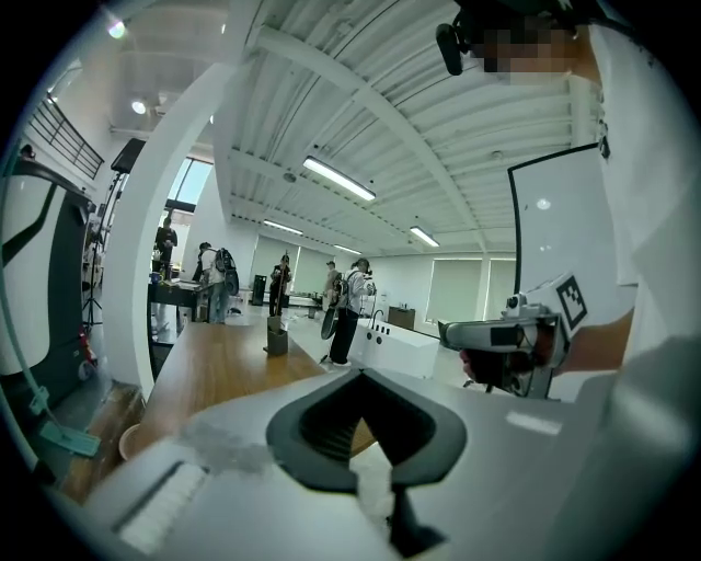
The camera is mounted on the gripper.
what depth is the surface at (405,251) at
Tell me briefly.
Its depth is about 528 centimeters.

What's the straight distance from the surface at (250,258) over to the surface at (477,293)? Tell me briefly.
Somewhere around 696 centimeters.

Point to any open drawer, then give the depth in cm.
I can't spot any open drawer.

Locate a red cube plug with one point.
There isn't a red cube plug in this view.

